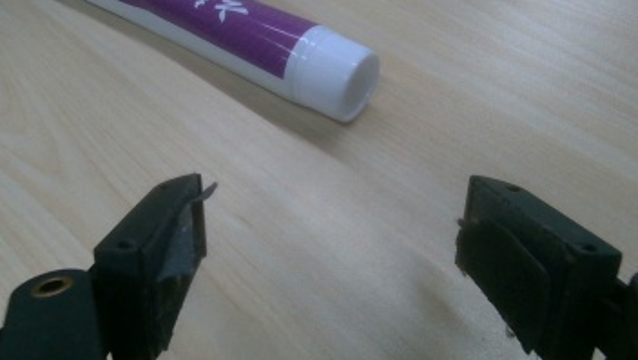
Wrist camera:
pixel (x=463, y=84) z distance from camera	16.3 cm.
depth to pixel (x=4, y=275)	12.8 cm.
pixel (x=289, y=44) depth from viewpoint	13.4 cm.
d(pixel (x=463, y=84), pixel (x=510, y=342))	9.8 cm.
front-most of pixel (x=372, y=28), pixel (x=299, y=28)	Pixel (x=299, y=28).
